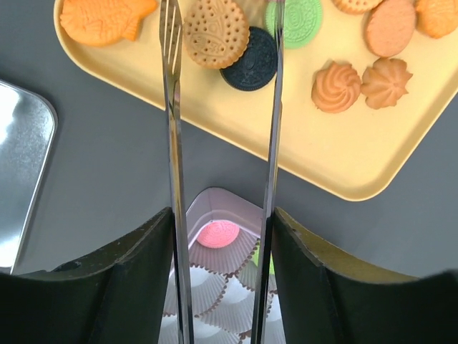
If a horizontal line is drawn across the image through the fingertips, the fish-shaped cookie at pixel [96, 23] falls above it.
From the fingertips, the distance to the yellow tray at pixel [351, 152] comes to 17 cm.
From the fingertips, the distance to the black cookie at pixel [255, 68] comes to 12 cm.
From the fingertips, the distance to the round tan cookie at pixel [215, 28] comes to 13 cm.
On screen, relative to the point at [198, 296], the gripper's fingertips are higher.
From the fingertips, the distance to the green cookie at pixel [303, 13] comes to 16 cm.
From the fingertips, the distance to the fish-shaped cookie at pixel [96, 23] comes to 15 cm.
